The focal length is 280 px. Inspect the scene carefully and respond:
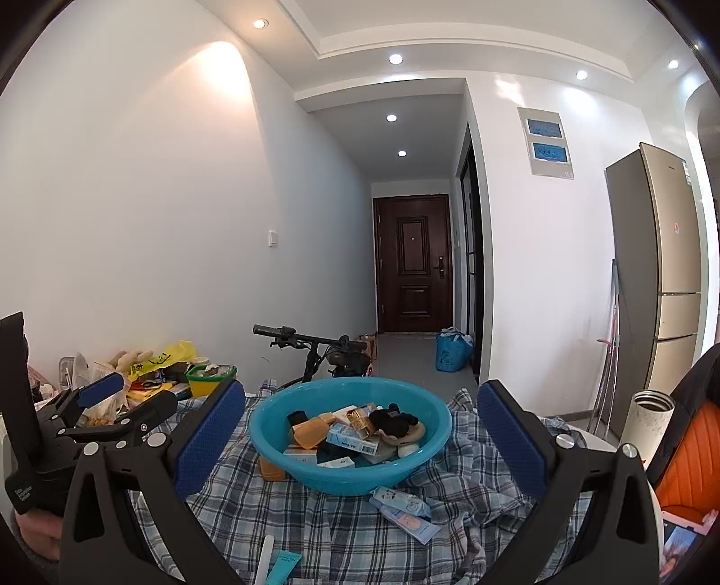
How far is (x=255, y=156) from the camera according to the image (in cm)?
129.8

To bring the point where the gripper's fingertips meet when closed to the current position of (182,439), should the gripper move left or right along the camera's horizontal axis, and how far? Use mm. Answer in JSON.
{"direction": "left", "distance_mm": 56}

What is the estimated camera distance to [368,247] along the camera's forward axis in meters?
3.947

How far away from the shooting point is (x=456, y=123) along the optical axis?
2.080 m

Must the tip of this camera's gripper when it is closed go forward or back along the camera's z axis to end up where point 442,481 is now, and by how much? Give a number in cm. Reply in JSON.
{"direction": "forward", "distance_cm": 19.7}

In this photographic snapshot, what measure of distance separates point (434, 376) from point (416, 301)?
183.1 centimetres

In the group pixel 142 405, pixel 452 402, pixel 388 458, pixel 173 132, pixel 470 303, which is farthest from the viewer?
pixel 470 303

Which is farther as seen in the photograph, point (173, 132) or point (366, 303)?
point (366, 303)

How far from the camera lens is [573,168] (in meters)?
1.224

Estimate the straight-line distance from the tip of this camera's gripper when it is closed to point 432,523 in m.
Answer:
0.320

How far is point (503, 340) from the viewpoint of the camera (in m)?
1.514

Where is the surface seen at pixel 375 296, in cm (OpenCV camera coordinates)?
(27.7, -7.2, 437.6)

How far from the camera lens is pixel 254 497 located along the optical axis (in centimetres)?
32.6

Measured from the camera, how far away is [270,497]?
0.338 meters

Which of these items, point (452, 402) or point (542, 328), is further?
point (542, 328)

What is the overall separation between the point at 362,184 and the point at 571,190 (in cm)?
292.0

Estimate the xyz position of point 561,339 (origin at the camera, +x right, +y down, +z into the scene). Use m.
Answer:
(1.289, 0.248, 1.403)

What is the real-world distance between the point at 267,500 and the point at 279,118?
6.328ft

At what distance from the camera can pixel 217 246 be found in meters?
1.094

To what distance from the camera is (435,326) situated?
4249 millimetres

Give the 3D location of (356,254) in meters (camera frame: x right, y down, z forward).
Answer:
(-0.022, -0.557, 3.337)

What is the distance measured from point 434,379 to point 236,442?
2358 millimetres

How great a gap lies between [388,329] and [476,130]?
342.9 centimetres

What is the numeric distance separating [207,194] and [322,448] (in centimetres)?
108.1

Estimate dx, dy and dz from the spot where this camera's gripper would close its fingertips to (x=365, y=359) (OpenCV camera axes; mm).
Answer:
(44, 333, 1600)

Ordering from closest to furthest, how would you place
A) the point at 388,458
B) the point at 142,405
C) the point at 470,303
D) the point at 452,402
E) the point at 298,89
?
the point at 142,405
the point at 388,458
the point at 452,402
the point at 298,89
the point at 470,303

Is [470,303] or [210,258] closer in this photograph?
[210,258]
